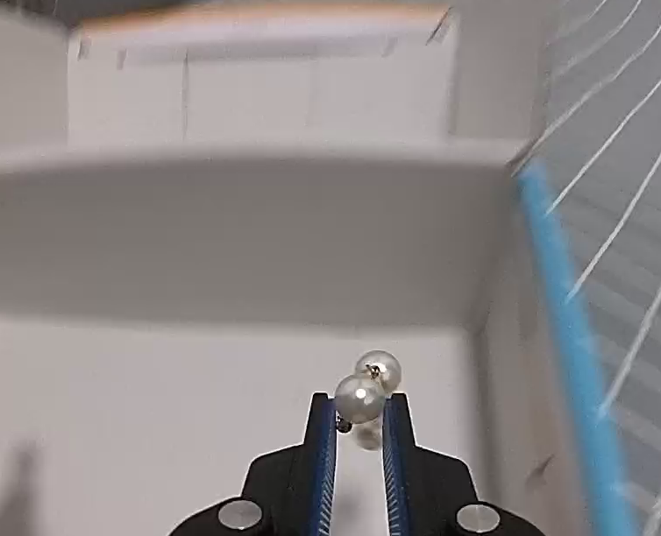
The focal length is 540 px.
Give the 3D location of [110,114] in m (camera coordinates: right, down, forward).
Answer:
(-0.194, -0.135, 0.435)

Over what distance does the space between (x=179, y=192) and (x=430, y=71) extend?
0.268 m

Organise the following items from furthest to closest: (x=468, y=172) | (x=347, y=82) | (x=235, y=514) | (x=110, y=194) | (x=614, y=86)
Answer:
(x=614, y=86)
(x=347, y=82)
(x=110, y=194)
(x=468, y=172)
(x=235, y=514)

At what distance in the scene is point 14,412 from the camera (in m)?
0.268

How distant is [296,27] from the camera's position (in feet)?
1.353

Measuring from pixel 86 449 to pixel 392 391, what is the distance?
203mm

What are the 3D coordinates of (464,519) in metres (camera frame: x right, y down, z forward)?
(0.020, 0.038, 0.072)

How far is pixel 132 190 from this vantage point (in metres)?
0.230

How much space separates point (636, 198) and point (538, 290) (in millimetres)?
276

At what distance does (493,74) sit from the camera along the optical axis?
0.914 feet

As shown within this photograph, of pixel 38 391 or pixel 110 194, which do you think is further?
pixel 38 391

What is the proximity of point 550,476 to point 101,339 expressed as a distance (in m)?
0.257

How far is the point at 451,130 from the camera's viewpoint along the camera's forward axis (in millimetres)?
421

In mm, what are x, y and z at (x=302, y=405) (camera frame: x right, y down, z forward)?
(-14, 69, 268)

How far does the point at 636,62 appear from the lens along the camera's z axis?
56.6cm

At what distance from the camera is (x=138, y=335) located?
30.2cm

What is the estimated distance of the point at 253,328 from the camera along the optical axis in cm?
29.8

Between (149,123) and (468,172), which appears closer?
(468,172)

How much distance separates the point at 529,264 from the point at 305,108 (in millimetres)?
286

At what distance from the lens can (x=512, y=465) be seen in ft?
0.664

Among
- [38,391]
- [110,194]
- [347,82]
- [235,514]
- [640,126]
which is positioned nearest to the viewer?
[235,514]

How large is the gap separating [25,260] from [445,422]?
0.794 feet

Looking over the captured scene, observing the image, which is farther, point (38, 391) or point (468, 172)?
point (38, 391)
